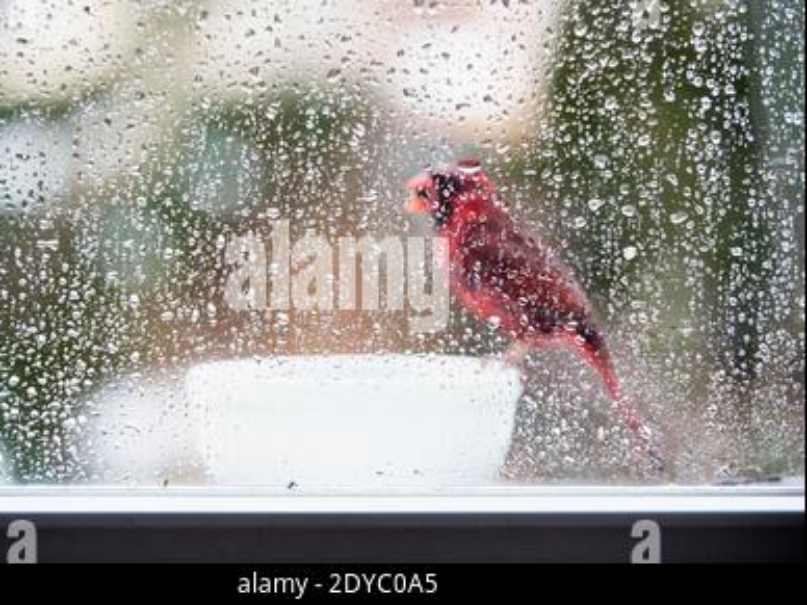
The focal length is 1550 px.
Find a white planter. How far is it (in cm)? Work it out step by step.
Position in the image: (352, 418)
Edge pixels: (194, 418), (510, 418)
Apparent size = 510 - 194 = 316 px
True size ≈ 18.4 cm
Distance = focal length * true size / apparent size = 1550 * 18.4 / 316 = 90.3 cm
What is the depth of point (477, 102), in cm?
89.0
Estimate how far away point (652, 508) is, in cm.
84.9
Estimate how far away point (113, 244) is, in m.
0.891
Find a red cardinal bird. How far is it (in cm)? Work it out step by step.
Position in the image: (512, 275)
Edge pixels: (425, 171), (658, 460)
Apparent size = sqrt((658 - 425)^2 + (460 - 171)^2) = 371 px
True size ≈ 21.6 cm
Distance = focal length * true size / apparent size = 1550 * 21.6 / 371 = 90.2 cm
